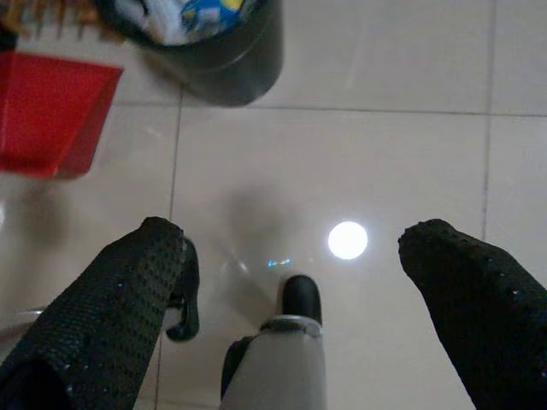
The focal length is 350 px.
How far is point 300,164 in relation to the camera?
25.42 inches

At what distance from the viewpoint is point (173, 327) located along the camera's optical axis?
555 millimetres

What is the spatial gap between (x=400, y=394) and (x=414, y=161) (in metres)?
0.410

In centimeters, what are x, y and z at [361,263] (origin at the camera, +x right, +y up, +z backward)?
(16.3, -11.1, -62.2)

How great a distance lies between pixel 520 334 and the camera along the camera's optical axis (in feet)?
0.207

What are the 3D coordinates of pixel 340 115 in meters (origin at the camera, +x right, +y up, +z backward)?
(0.128, 0.161, -0.641)

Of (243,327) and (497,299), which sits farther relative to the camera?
(243,327)

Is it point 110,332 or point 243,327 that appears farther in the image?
point 243,327

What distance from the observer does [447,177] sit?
61.8cm

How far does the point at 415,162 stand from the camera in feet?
2.048

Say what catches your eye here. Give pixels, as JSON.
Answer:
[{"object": "bin", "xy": [214, 43]}]

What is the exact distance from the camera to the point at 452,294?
0.271ft

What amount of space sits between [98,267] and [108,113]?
71.3cm

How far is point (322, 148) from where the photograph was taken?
64.2 cm

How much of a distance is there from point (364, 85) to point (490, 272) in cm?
62.9

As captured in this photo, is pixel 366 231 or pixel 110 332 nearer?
pixel 110 332

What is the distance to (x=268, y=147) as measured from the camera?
65.4 cm

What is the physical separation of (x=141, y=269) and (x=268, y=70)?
57.3 cm
